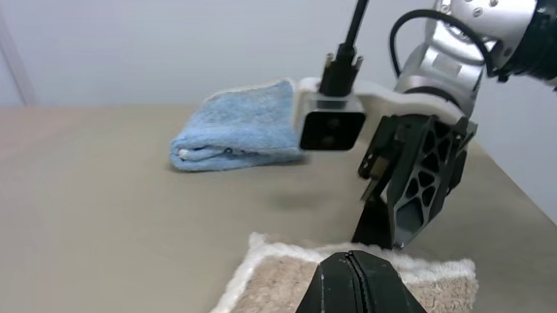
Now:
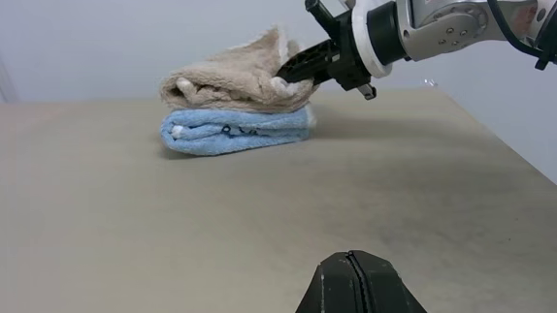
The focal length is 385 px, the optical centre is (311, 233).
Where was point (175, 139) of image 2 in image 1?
[182, 159]
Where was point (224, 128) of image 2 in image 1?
[226, 150]
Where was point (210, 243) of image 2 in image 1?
[210, 260]
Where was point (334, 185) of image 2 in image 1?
[326, 208]
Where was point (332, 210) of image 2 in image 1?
[322, 233]
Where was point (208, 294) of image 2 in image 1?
[206, 307]
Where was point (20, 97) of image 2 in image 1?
[37, 99]
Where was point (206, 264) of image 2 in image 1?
[206, 279]
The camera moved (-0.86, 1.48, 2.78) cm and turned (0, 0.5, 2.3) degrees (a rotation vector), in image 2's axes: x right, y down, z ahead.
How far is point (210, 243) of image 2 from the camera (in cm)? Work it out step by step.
Same point in image 1: (210, 260)
Lens distortion: small
Without the rotation = (210, 260) rotated by (0, -0.5, -2.3) degrees = (208, 264)
Shift in y = 264 - 243 = 21 px
Pixels from centre = 264 - 233 = 31 px
Depth = (focal length * move down - pixels from centre * move ahead) / shift = (385 * 1.48 - 31 * 2.78) / 21 = (569.8 - 86.18) / 21 = 483.62 / 21 = 23.0 cm
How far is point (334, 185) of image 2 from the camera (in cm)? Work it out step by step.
Same point in image 1: (326, 208)
Lens distortion: small
Without the rotation = (326, 208) rotated by (0, -0.5, -2.3) degrees = (322, 207)
Shift in y = 207 - 185 = 22 px
Pixels from centre = 207 - 233 = -26 px
Depth = (focal length * move down - pixels from centre * move ahead) / shift = (385 * 1.48 - (-26) * 2.78) / 22 = (569.8 - (-72.28)) / 22 = 642.08 / 22 = 29.2 cm
